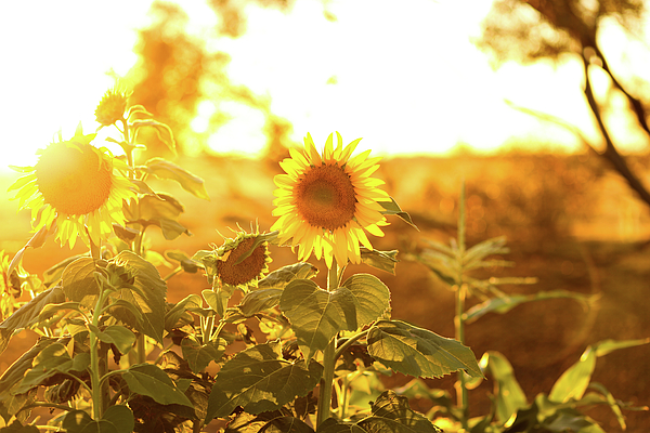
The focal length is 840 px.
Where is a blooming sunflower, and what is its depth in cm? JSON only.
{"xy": [328, 201], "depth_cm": 130.0}
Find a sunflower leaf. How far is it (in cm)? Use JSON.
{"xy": [260, 381], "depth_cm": 120.0}
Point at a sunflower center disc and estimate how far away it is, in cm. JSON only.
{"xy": [73, 179], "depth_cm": 123.4}
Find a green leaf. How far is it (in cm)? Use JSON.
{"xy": [418, 351], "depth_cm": 121.5}
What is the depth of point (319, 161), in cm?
130.5
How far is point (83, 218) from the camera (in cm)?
127.5
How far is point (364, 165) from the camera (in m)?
1.287
